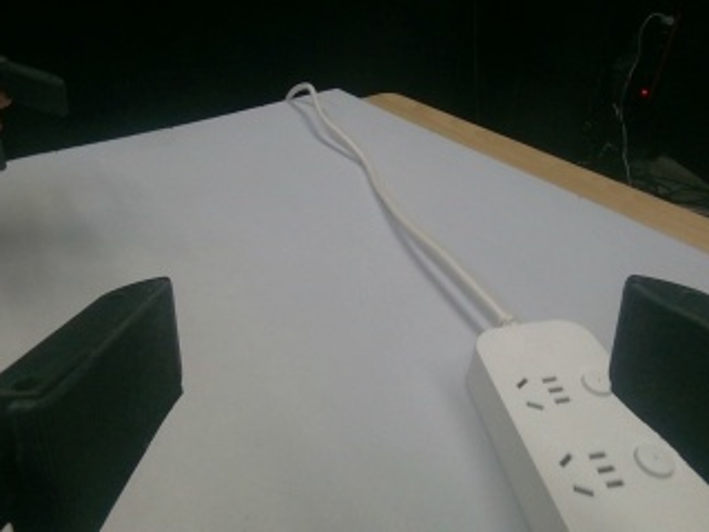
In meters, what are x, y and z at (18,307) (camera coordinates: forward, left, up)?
(0.321, 0.229, -0.028)

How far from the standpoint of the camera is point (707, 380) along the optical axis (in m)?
0.074

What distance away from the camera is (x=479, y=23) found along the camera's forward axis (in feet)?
4.340

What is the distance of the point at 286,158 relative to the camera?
0.510 m

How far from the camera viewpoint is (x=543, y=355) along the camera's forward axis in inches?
9.86

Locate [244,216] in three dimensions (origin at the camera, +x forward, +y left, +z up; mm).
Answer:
(416, 95, 43)

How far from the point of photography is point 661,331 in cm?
8.2

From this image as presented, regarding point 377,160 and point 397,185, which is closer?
point 397,185

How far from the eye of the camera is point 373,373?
0.918 ft

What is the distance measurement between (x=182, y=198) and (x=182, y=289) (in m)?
0.134

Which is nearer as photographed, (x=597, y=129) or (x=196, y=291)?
(x=196, y=291)

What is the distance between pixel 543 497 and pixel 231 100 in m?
0.758

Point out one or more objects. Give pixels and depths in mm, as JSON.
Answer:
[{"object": "strip", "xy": [586, 444], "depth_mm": 210}]

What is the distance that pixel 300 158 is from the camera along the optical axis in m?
0.510

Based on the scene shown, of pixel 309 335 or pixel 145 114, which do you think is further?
pixel 145 114

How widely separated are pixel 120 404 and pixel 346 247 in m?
0.314

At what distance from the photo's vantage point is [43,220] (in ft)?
1.336

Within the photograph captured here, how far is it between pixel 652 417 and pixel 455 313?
236 millimetres
